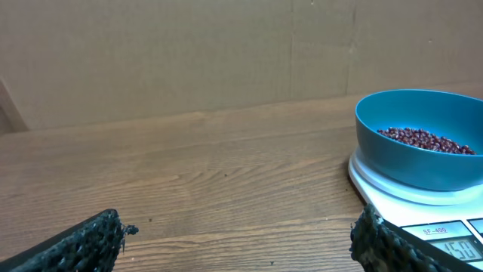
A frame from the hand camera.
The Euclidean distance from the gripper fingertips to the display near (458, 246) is 262 millimetres.
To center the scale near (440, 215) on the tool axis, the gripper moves 214 millimetres right and 119 millimetres down.
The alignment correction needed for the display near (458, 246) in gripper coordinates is 209 millimetres right and 126 millimetres down.
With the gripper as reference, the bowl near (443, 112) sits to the right.
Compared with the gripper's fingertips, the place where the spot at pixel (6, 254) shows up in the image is lower.
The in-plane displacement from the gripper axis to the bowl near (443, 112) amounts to 281 millimetres right and 47 millimetres down.
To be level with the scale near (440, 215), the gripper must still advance 127 millimetres.
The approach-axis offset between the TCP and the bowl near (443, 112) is 249 millimetres.
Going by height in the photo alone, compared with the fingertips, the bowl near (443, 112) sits higher.
